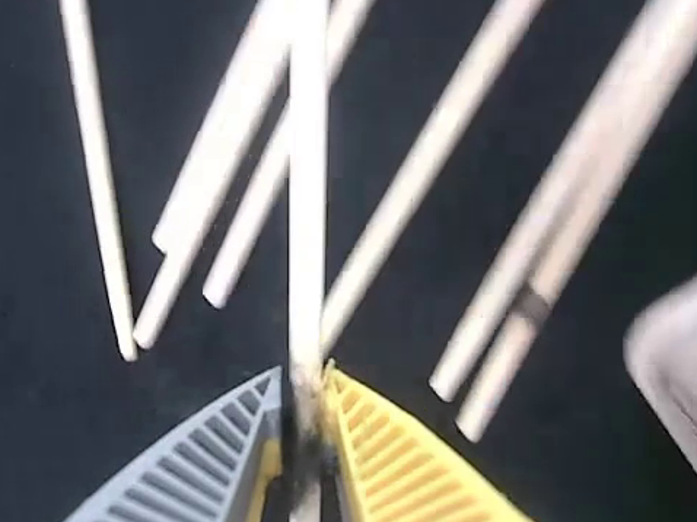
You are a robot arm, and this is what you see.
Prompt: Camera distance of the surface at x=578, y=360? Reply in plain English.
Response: In this image, the depth of the surface at x=578, y=360 is roughly 8.9 inches.

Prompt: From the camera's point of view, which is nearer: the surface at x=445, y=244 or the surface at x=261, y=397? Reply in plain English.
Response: Between the surface at x=445, y=244 and the surface at x=261, y=397, the one that comes first in depth is the surface at x=261, y=397.

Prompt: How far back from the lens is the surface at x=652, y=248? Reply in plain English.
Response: Relative to the camera, the surface at x=652, y=248 sits at a depth of 8.6 inches.

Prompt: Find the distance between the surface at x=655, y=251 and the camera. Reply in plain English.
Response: The camera sees the surface at x=655, y=251 at a depth of 8.6 inches.

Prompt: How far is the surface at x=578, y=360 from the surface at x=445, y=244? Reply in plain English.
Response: distance from the surface at x=578, y=360 to the surface at x=445, y=244 is roughly 2.4 inches

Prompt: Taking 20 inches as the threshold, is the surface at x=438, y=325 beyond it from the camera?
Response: no

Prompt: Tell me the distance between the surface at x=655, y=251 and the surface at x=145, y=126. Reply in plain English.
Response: A string stretched from the surface at x=655, y=251 to the surface at x=145, y=126 would measure 6.6 inches.

